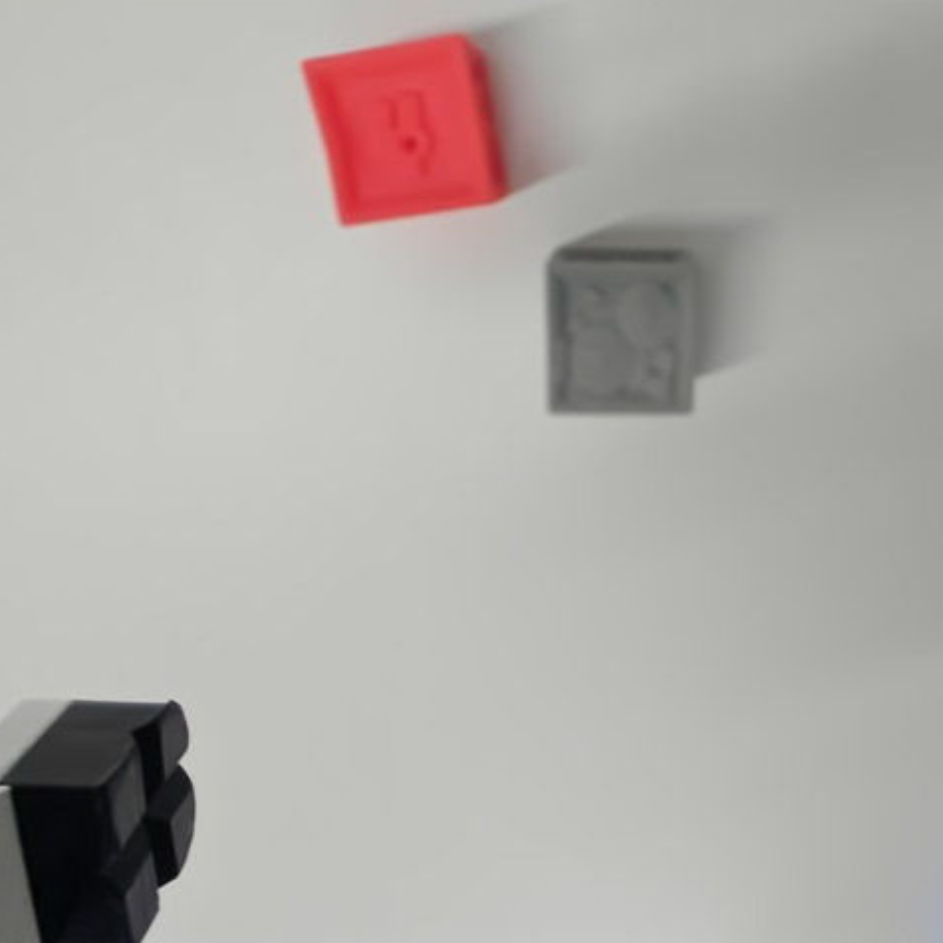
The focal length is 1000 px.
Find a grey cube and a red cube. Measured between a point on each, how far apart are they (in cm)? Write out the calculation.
Grey cube: pixel (622, 302), depth ≈ 35.7 cm
Red cube: pixel (405, 110), depth ≈ 34.1 cm
Difference in the image plane ≈ 9.6 cm
Depth difference = 35.7 − 34.1 = 1.6 cm
Straight-line distance = √(difference in the image plane² + depth difference²) = √(9.6² + 1.6²) = 9.7 cm
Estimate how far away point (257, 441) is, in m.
0.425
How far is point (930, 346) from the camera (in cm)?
40.9
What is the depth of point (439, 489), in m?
0.430
